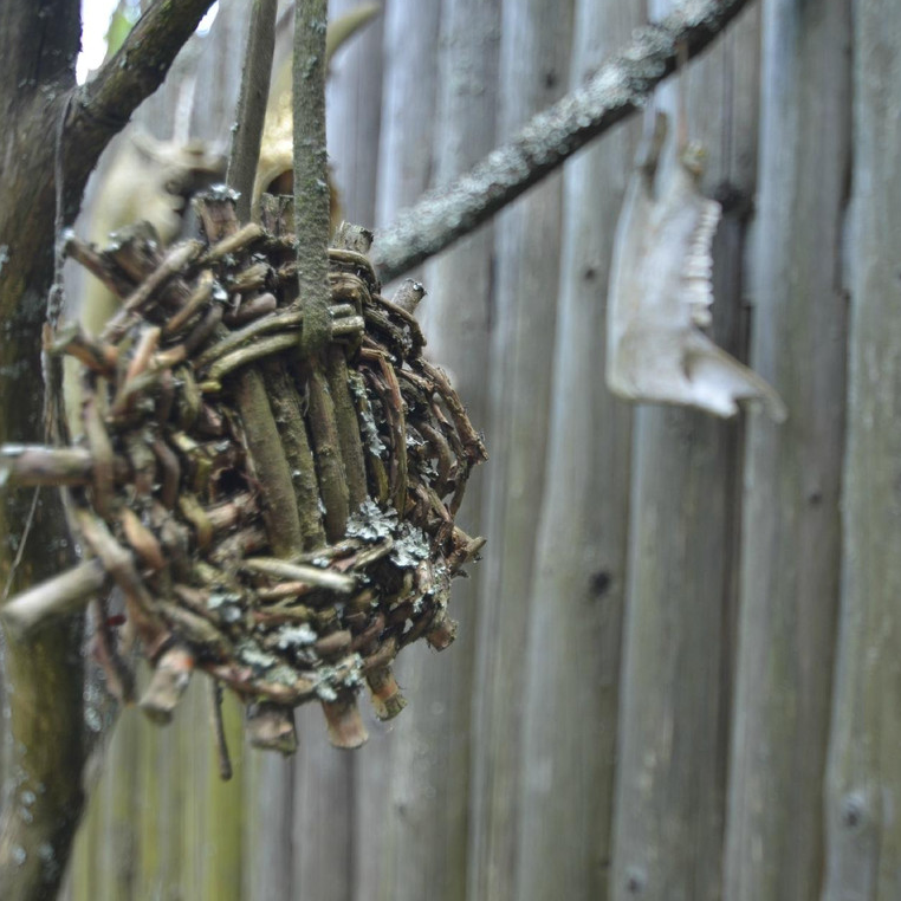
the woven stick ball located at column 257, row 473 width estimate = 148 mm.
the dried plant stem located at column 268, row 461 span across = 9 mm.
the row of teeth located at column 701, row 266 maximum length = 61 mm.
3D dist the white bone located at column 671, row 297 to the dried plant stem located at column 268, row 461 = 380 mm.
